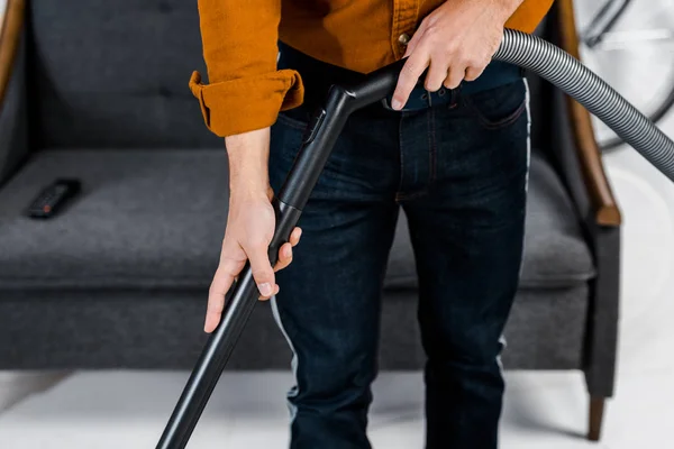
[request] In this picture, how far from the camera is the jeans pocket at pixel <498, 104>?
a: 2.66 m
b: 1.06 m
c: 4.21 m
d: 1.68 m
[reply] d
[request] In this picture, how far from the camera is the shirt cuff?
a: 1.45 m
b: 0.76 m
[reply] a
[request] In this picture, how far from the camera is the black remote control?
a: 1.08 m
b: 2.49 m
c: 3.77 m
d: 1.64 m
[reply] b
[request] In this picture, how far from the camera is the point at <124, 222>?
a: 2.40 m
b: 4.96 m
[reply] a
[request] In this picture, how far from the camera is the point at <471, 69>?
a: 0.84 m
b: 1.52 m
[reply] b
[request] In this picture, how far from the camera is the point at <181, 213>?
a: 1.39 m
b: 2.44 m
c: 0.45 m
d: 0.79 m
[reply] b
